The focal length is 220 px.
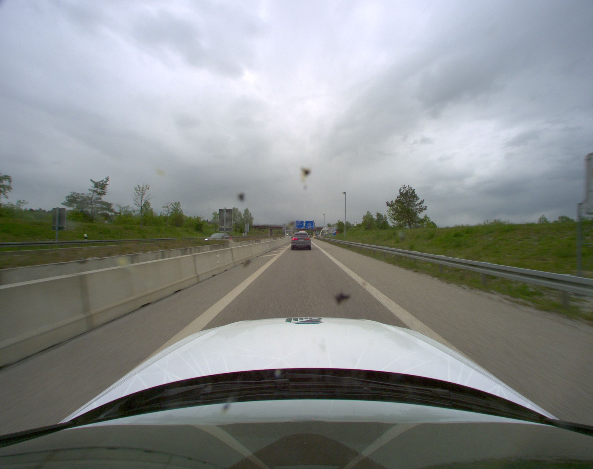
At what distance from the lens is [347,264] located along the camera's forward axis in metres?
11.2

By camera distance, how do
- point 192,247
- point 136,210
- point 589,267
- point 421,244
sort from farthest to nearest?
point 136,210 > point 421,244 > point 192,247 > point 589,267

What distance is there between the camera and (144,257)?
28.5ft

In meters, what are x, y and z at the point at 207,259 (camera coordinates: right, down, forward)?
(-3.37, 0.93, 8.01)

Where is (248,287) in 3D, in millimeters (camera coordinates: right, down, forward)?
(-1516, 1551, 6419)

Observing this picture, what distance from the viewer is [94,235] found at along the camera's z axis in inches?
1057

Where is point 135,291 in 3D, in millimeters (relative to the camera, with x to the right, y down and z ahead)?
(-3411, 1181, 4582)

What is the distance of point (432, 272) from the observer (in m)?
8.51

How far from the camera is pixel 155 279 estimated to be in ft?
17.1

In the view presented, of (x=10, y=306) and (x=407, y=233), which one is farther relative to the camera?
(x=407, y=233)

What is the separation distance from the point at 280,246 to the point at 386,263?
17671 mm

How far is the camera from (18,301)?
109 inches

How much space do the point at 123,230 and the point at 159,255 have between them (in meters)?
31.9

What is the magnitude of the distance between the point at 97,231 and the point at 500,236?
1596 inches

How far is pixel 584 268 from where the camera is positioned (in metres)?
7.52

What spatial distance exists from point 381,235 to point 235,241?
66.1 ft

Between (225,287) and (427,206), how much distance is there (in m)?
35.0

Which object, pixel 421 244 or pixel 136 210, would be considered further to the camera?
pixel 136 210

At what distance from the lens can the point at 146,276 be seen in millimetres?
4970

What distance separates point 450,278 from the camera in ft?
24.0

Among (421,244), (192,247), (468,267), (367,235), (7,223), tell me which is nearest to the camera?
(468,267)

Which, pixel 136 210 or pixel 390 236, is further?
pixel 136 210

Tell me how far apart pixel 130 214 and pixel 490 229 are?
55.8 m
